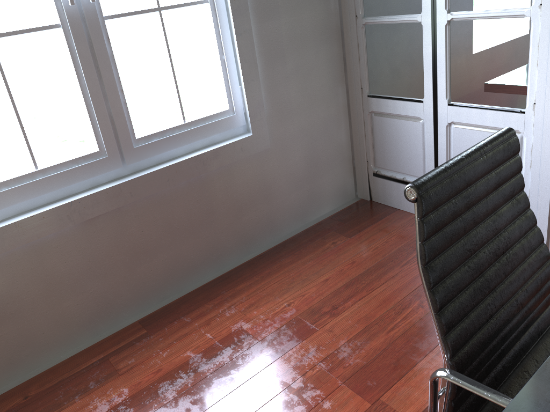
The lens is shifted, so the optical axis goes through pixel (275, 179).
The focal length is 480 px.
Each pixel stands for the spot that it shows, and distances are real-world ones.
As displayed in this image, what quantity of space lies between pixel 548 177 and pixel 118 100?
203 centimetres

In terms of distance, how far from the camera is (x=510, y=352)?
119 cm

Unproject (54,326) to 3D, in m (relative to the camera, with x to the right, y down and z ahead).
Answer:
(-1.01, 0.67, 2.17)

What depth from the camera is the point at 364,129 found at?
303 cm

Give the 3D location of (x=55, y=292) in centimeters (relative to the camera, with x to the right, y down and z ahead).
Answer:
(-99, 51, 214)

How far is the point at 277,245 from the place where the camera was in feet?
9.31

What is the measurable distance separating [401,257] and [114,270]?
1.47 metres

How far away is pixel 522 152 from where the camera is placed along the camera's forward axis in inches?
90.4

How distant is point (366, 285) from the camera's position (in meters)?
2.36

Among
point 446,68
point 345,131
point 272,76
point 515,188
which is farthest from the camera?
point 345,131

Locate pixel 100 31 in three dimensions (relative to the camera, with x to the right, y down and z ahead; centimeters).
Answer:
(-77, -65, 209)

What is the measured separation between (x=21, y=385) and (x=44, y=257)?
56cm

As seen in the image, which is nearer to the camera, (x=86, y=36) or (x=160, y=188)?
(x=86, y=36)

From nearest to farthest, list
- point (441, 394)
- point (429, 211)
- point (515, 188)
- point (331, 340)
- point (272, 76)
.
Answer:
point (429, 211), point (441, 394), point (515, 188), point (331, 340), point (272, 76)

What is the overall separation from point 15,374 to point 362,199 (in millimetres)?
2209

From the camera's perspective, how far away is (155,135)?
2.37m

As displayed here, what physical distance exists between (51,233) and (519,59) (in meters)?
2.22

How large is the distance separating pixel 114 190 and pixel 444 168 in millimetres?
1627

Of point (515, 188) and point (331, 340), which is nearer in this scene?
point (515, 188)

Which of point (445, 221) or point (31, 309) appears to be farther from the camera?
point (31, 309)

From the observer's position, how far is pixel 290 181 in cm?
290

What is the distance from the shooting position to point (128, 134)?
227 centimetres

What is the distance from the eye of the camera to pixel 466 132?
8.16 ft
